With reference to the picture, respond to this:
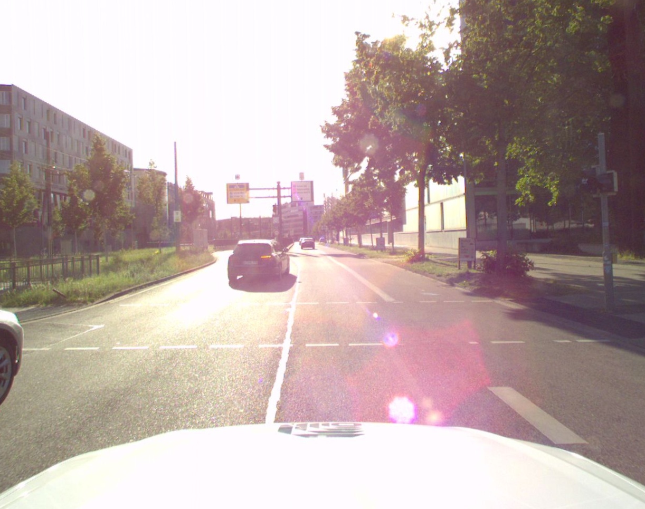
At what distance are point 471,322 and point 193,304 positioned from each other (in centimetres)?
631

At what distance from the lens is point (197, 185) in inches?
1819

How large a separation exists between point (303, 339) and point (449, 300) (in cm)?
569

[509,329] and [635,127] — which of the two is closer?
[509,329]

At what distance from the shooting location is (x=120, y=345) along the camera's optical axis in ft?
25.2

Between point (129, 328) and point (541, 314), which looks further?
point (541, 314)

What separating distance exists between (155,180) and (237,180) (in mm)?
21419

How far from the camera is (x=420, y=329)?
871cm

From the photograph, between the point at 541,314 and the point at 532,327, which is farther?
the point at 541,314

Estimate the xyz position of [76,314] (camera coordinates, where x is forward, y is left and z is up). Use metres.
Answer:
(10.82, 5.24, -1.24)

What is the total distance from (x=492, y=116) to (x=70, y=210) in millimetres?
41843

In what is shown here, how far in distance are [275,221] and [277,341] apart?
42795mm

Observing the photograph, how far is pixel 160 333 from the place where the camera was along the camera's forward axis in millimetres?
8463

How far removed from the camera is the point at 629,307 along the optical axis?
1036 cm

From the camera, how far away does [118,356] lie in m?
6.90

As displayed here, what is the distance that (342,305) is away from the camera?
38.9 feet

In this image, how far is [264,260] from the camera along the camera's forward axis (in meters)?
16.6

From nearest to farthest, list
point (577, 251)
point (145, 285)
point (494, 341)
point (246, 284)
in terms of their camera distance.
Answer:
point (494, 341) < point (145, 285) < point (246, 284) < point (577, 251)

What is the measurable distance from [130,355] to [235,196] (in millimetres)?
50319

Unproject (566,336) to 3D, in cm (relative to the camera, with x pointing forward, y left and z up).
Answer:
(819, -380, -127)

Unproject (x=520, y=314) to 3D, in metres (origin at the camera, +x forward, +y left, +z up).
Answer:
(10.47, -3.96, -1.17)

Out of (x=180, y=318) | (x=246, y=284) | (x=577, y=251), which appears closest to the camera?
(x=180, y=318)

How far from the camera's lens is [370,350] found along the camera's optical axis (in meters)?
7.15
